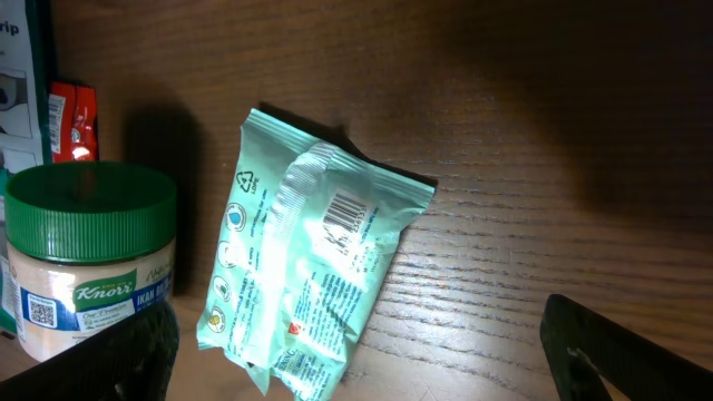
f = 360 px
[request] After a horizontal flip of the picture, would the green-lidded Knorr jar at pixel (90, 211) sit further to the right or left than the small barcode at pixel (345, 213)? Answer in JSON.
[reply] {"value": "right"}
[request] Is pulling the small barcode at pixel (345, 213) to the left in the photo a way to move it away from the green-lidded Knorr jar at pixel (90, 211)? Answer in JSON.
[reply] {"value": "no"}
